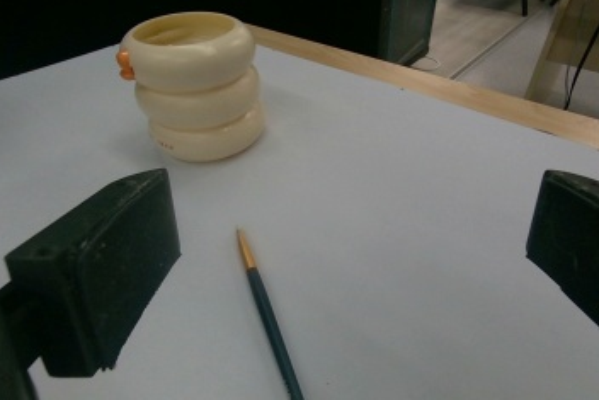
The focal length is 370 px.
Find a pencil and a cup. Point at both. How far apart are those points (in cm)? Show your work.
Pencil: at (266, 317), depth ≈ 20.6 cm
Cup: at (194, 80), depth ≈ 26.8 cm
Gap in the image plane ≈ 16.4 cm
Depth gap = 26.8 - 20.6 = 6.2 cm
Total distance = √(gap in the image plane² + depth gap²) = √(16.4² + 6.2²) = 17.5 cm
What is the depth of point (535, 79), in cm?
138.7
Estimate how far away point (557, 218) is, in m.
0.083
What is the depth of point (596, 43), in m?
1.192
